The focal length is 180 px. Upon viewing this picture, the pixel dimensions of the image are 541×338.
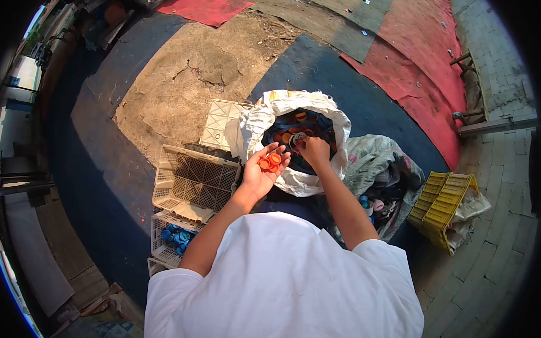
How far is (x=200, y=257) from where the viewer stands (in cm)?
36.2

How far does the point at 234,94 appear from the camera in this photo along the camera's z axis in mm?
1440

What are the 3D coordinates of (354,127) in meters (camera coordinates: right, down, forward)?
(0.716, -0.351, 1.405)

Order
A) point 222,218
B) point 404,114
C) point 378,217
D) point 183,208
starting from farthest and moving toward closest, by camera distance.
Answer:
1. point 404,114
2. point 183,208
3. point 378,217
4. point 222,218

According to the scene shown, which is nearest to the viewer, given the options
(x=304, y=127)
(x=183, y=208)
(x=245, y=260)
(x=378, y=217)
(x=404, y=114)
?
(x=245, y=260)

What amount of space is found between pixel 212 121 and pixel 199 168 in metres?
0.338

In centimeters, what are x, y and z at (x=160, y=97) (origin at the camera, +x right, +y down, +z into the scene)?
(-106.4, -70.4, 143.3)

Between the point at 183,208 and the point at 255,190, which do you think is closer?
the point at 255,190

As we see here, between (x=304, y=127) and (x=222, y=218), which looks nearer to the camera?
(x=222, y=218)

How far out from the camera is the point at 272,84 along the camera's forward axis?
1.463 metres

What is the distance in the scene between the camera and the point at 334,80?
1.456 metres

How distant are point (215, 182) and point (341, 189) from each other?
2.480 ft

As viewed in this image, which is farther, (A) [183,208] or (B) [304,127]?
(A) [183,208]

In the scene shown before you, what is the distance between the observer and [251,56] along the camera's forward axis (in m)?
1.422

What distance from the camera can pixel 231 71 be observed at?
1.434 metres

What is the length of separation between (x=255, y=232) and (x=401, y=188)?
84.4cm

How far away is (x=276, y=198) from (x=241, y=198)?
21.2 centimetres

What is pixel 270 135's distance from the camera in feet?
2.093

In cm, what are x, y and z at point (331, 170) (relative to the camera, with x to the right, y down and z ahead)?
(17.7, 0.5, 51.0)

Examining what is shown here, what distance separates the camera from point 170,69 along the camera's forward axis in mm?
1414

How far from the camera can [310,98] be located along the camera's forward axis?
0.533 metres

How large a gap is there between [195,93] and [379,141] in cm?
151.8

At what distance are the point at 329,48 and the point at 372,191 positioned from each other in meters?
1.489
